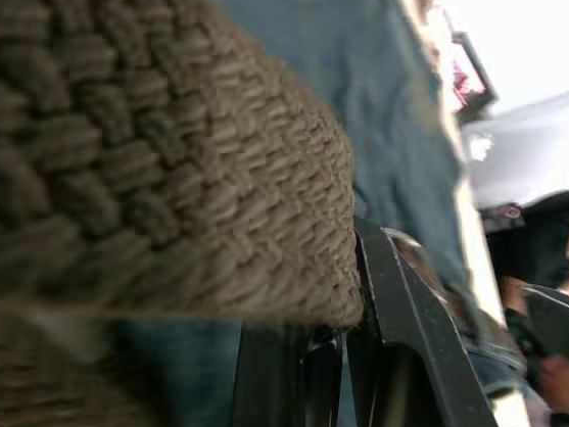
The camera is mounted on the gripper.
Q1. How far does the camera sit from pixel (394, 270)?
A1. It's 69 millimetres away.

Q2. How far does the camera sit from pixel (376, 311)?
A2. It's 62 millimetres away.

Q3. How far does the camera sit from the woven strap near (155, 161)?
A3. It's 49 millimetres away.

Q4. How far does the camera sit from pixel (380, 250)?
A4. It's 73 millimetres away.

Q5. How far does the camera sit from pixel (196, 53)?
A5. It's 54 millimetres away.

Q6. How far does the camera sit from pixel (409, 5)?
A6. It's 558 millimetres away.

